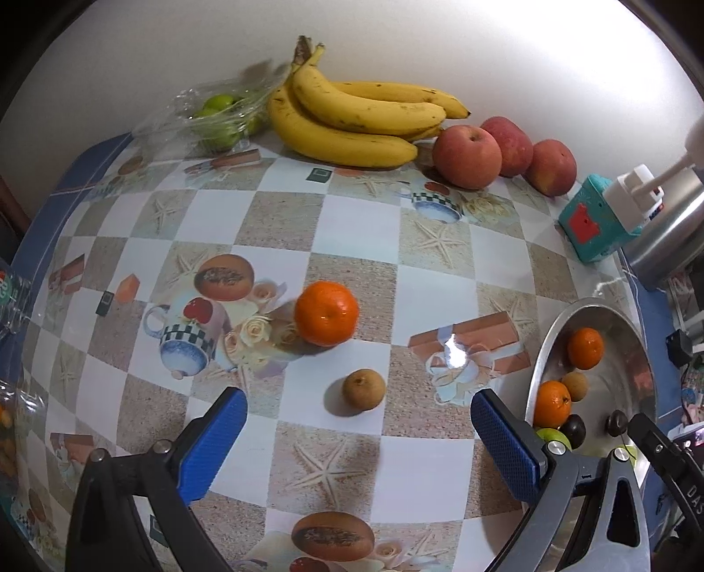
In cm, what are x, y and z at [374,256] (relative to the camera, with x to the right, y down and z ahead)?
(1.4, -4.1, 20.5)

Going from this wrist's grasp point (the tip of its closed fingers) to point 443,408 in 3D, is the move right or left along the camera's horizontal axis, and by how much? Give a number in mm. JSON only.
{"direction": "right", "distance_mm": 59}

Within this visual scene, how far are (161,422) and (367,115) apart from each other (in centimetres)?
30.7

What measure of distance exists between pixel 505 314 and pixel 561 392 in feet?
0.261

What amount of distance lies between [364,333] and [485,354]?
9.3 centimetres

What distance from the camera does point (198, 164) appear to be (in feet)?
0.794

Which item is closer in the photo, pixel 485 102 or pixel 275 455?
pixel 275 455

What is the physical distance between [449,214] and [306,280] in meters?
0.145

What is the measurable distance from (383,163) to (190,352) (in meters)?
0.237

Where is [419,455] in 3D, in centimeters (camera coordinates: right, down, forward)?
(4.1, 9.5, 15.5)

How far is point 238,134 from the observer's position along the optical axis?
237mm

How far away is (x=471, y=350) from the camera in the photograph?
0.184m

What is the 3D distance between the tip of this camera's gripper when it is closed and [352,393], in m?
0.023

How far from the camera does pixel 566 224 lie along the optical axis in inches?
9.62

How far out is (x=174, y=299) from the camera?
18.2 centimetres

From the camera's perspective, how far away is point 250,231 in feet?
0.680

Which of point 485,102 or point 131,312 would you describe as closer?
point 131,312

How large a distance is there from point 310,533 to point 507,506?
14.4cm

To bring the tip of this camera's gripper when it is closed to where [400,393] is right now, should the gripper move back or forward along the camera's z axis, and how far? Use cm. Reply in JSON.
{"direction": "forward", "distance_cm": 4.0}

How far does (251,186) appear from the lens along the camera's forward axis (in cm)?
22.7

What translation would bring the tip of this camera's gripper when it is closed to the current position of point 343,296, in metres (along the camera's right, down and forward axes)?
(-0.007, -0.043, 0.028)

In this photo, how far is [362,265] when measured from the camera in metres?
0.201

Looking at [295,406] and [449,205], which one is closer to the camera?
[295,406]

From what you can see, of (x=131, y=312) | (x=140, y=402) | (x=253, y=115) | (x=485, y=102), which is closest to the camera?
(x=140, y=402)

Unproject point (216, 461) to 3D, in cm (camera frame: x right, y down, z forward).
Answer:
(-5.0, 5.4, 7.6)

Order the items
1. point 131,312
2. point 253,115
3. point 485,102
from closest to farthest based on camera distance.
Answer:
point 131,312 → point 253,115 → point 485,102

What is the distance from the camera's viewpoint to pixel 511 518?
0.135 m
